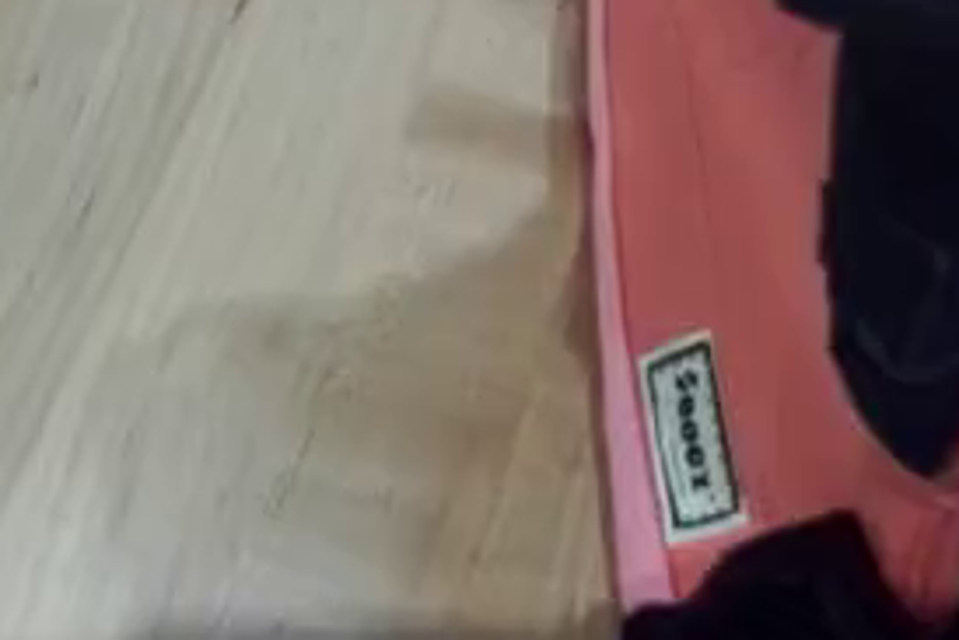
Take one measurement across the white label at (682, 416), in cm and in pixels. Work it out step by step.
Real span: about 3.2 cm
Edges: (668, 344), (706, 533)
Span in the image = sqrt((706 - 668)^2 + (533 - 344)^2) = 193 px
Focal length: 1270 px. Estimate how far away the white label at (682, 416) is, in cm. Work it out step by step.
Depth = focal length * real span / span in the image = 1270 * 3.2 / 193 = 21.1 cm
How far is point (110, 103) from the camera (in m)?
0.282
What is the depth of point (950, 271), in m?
0.140
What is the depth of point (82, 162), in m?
0.278
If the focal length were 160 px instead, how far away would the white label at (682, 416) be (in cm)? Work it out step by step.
Depth = focal length * real span / span in the image = 160 * 3.2 / 193 = 2.7 cm
